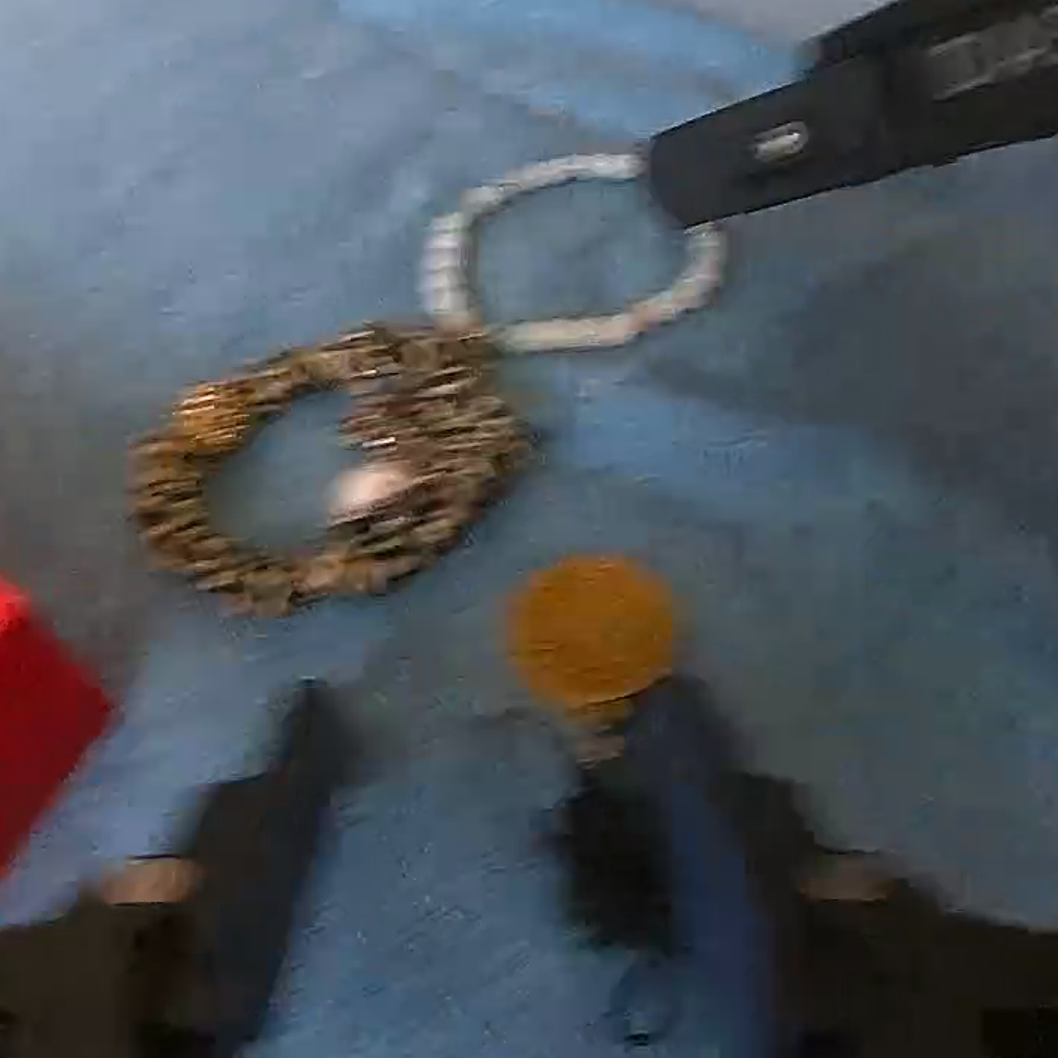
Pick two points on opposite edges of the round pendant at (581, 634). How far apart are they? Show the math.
Physical size ≈ 2.4 cm
Edge pixels: (509, 655), (673, 609)
Size in the image = √((673 − 509)² + (655 − 609)²) = 170 px
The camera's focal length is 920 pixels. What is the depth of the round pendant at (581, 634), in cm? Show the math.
Distance from the camera = focal length × physical size / size in the image = 920 × 2.4 / 170 = 13.0 cm
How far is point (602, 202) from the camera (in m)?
0.19
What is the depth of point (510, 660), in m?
0.13
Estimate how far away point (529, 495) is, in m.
0.15
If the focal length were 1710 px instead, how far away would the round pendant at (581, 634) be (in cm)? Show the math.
Distance from the camera = focal length × physical size / size in the image = 1710 × 2.4 / 170 = 24.1 cm
